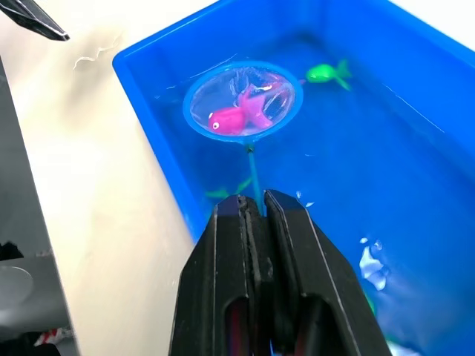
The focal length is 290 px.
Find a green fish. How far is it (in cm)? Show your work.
Location: (322, 73)
Edge pixels: (313, 68), (351, 75)
Span in pixels = sqrt((351 - 313)**2 + (75 - 68)**2) = 39 px
Physical span ~ 3.3 cm
Distance = focal length * physical span / span in pixels = 290 * 3.3 / 39 = 24.5 cm
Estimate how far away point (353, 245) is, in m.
0.187
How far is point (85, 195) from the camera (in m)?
0.276
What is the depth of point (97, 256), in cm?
24.3
